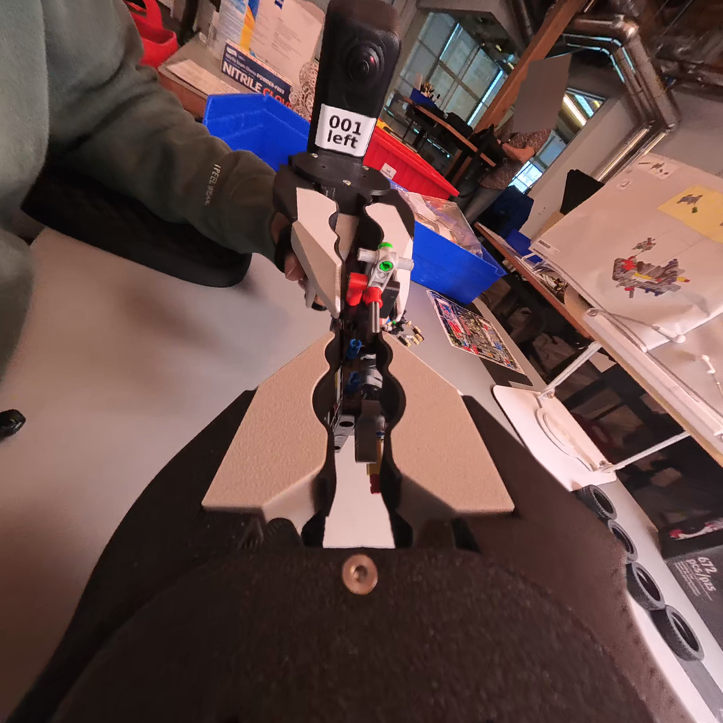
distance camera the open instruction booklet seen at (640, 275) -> 0.391 meters
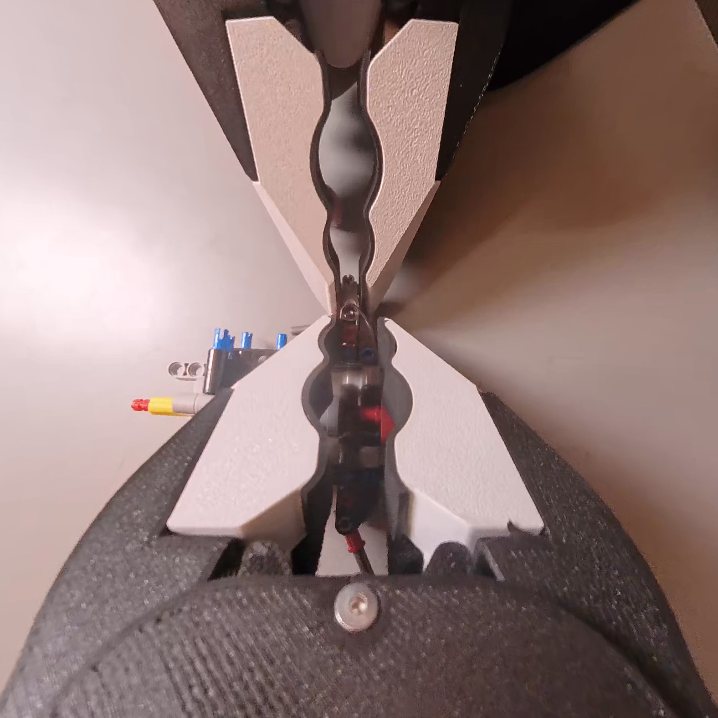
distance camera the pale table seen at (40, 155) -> 0.200 meters
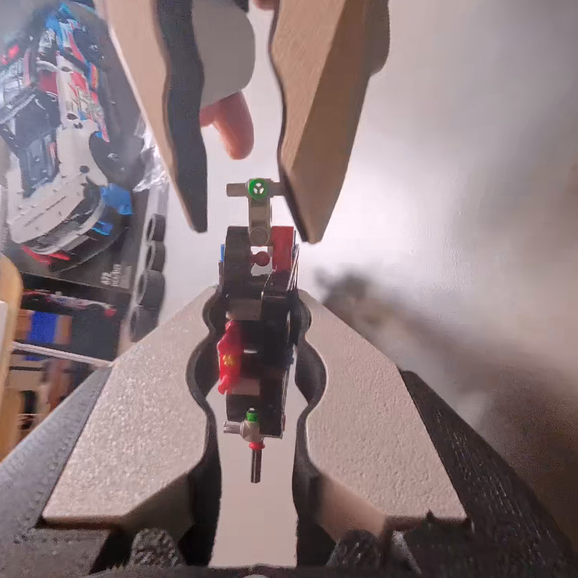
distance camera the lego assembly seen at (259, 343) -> 0.134 meters
